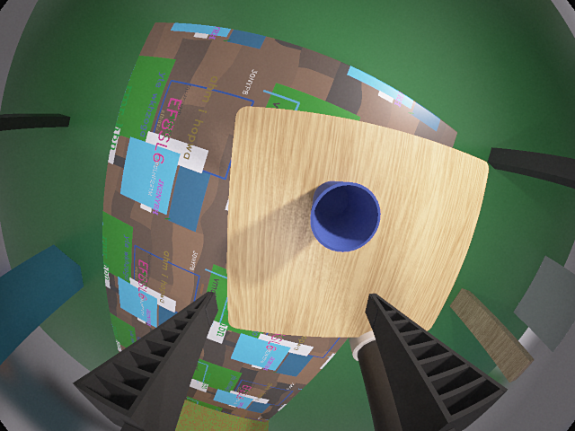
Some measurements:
Work out how far the spot at (215,412) is from the camera's viewpoint.
a: 23.5 cm
b: 50.5 cm
c: 108.4 cm
d: 11.0 cm
Answer: b
Would you say the spot at (360,241) or the cup at (344,215) is farther from the camera?
a: the spot at (360,241)
b: the cup at (344,215)
Answer: b
How far away from the viewer does the spot at (490,121) sit?
a: 45.9 cm
b: 206.3 cm
c: 21.7 cm
d: 97.3 cm
Answer: d
What is the distance between the camera and the spot at (285,69)?
a: 25.1 cm
b: 6.8 cm
c: 16.2 cm
d: 10.5 cm
Answer: a
Camera-to-spot at (174,177) range?
a: 29.6 cm
b: 59.6 cm
Answer: a
Looking at this photo, what's the depth of the spot at (138,209)?
a: 16.6 cm
b: 31.1 cm
Answer: b
How far do you reckon the cup at (344,215) is from the spot at (418,215)?
a: 6.0 cm
b: 2.8 cm
c: 13.0 cm
d: 1.3 cm
Answer: c
